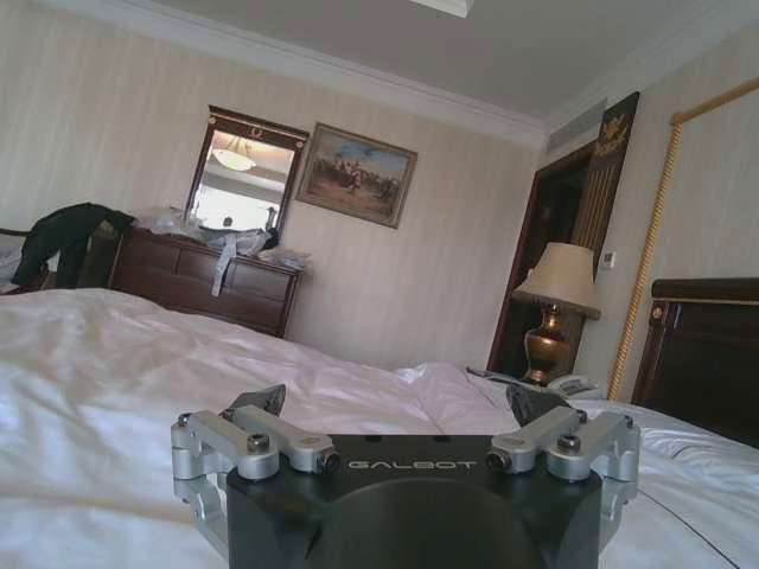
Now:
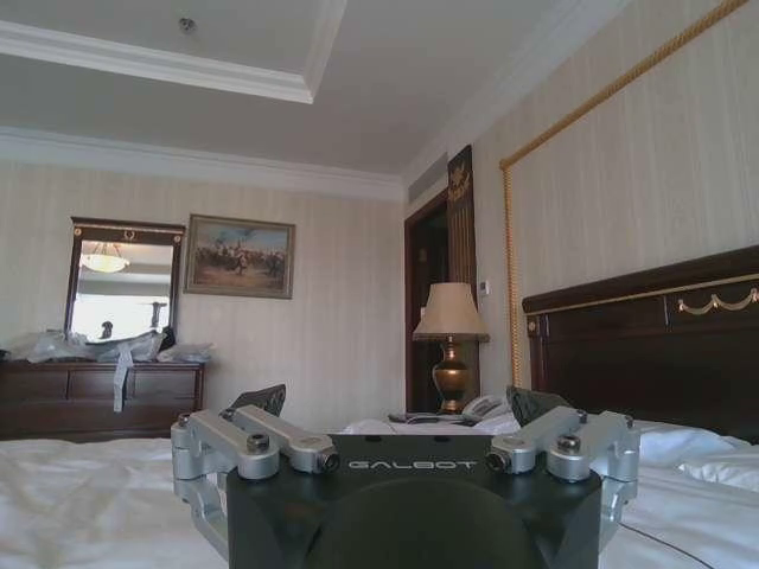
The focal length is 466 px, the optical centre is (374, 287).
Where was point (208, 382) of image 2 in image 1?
[299, 290]
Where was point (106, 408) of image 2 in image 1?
[205, 290]
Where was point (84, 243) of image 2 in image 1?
[217, 134]
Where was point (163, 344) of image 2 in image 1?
[266, 244]
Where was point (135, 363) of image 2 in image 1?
[238, 255]
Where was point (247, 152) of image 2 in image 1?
[385, 66]
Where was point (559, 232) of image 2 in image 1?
[726, 211]
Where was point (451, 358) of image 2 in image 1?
[549, 326]
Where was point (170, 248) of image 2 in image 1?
[291, 153]
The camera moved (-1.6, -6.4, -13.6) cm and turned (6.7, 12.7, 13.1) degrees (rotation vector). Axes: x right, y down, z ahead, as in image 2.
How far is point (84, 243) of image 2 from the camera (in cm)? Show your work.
Match in image 1: (217, 134)
Lens distortion: small
Corrected for the turn = (217, 134) rotated by (-6.7, -12.7, -13.1) degrees = (69, 233)
Parallax in x = 69 - 84 = -15 px
Pixels from centre = 69 - 374 = -305 px
Depth = (focal length · move right - pixels from centre · move ahead) / parallax = (466 · (-1.6) - (-305) · (-13.6)) / (-15) = (-745.6 - 4148) / (-15) = -4893.6 / (-15) = 326.2 cm
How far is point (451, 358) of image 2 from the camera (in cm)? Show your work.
Match in image 1: (549, 326)
Lens distortion: small
Corrected for the turn = (549, 326) rotated by (-6.7, -12.7, -13.1) degrees = (451, 350)
Parallax in y = 350 - 358 = -8 px, too small to triangulate
Depth ≈ 262.8 cm
